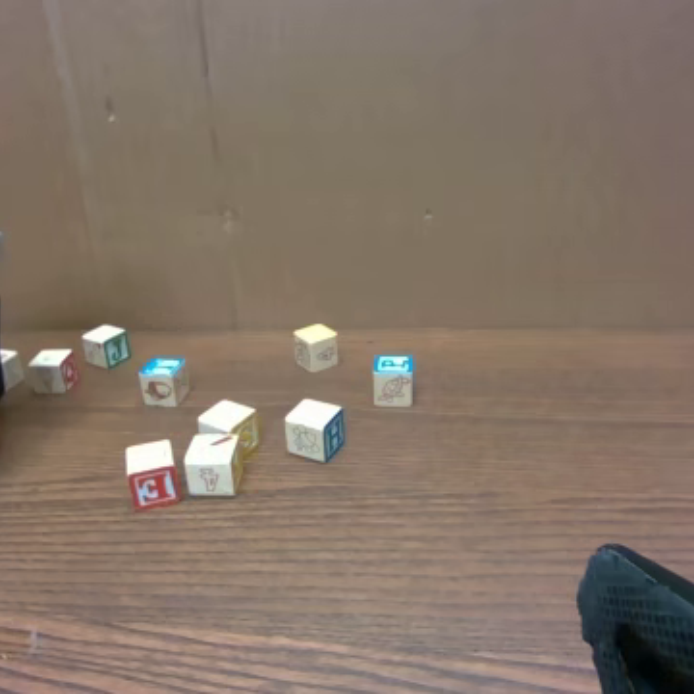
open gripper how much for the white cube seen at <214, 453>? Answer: About 1.5 in.
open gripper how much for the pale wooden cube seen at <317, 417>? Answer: About 1.6 in.
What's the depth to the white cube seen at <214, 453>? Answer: About 15.8 in.
